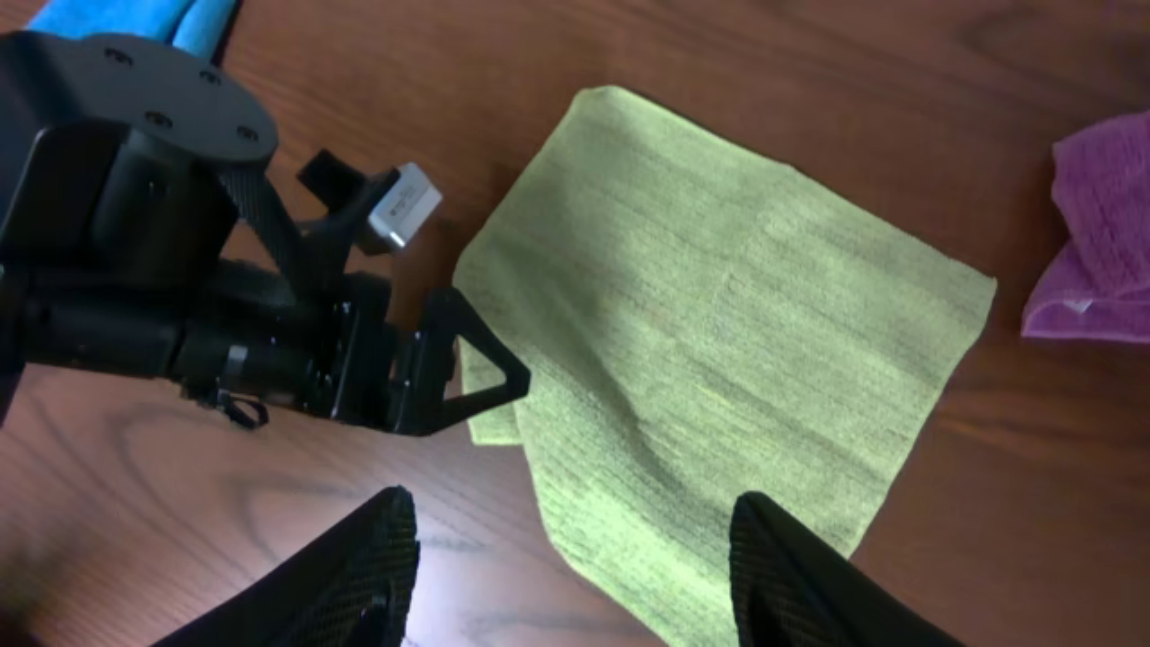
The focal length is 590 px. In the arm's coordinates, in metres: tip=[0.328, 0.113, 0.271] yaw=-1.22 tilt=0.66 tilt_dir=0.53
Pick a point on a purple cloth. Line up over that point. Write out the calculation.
Purple cloth: at (1088, 304)
Spot straight below the gripper: (630, 476)
Gap right in the picture: about 0.267 m
Gap up in the picture: about 0.098 m
Picture right, in the arm's axes = (cos(yaw), sin(yaw)) = (cos(-1.22), sin(-1.22)) = (0.344, -0.939)
Picture up, in the arm's axes = (-sin(yaw), cos(yaw)) = (0.939, 0.344)
Move = gap right * picture right + gap up * picture up = 0.267 * (0.344, -0.939) + 0.098 * (0.939, 0.344) = (0.184, -0.217) m
Target = tip + move = (0.328, 0.113) + (0.184, -0.217) = (0.512, -0.104) m
Distance to move = sqrt(0.184^2 + (-0.217)^2) = 0.285 m
Lined up to begin with (within 0.02 m)? 0.285 >= 0.02, so no
